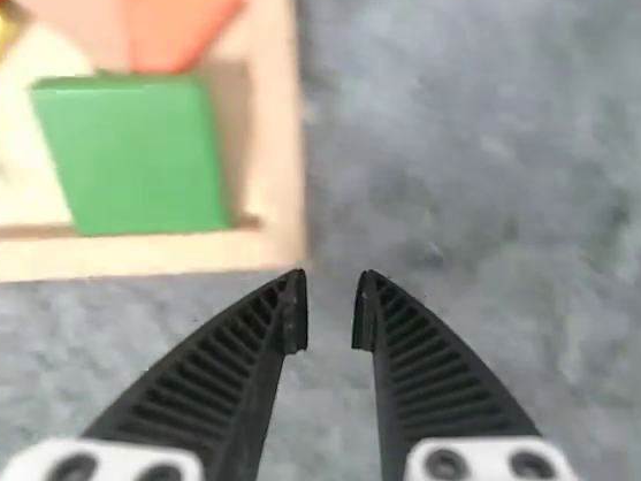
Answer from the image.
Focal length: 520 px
- Could you tell me the width of the green square? [inches]
= 1.5
- How far away from the viewer does the green square sit? [inches]
= 4.7
